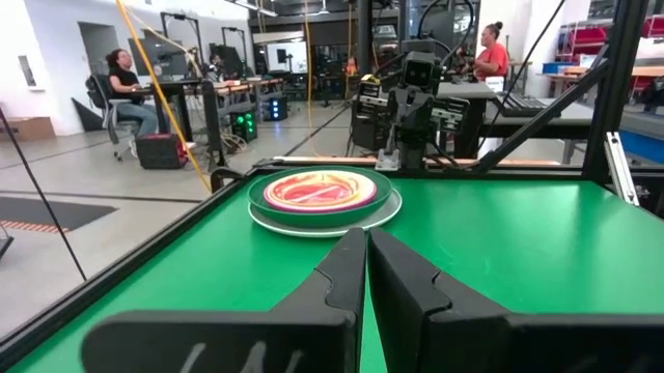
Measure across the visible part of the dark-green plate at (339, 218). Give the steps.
Actual size ≈ 23.1 cm
Opposite edges: (249, 196), (387, 196)
Size in pixels = 387 − 249 = 138 px
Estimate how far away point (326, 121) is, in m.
4.912
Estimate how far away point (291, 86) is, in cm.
539.9
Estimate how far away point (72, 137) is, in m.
5.315
